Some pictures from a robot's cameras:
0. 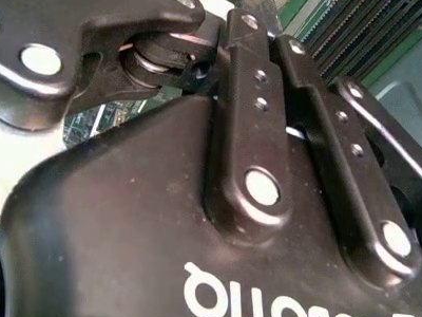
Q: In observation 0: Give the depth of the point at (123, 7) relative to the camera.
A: 3.4 inches
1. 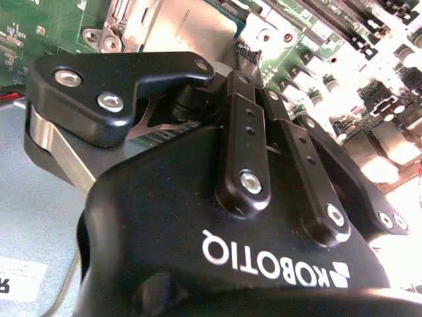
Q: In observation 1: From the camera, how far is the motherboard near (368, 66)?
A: 6.1 inches
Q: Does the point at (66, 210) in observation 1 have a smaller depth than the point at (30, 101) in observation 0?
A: no
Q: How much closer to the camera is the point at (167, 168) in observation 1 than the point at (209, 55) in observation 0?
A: 1.5 inches
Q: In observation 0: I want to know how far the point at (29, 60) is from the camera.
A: 2.5 inches
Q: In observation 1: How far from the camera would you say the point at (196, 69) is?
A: 4.1 inches
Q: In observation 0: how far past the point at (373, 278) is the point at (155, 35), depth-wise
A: 1.1 inches
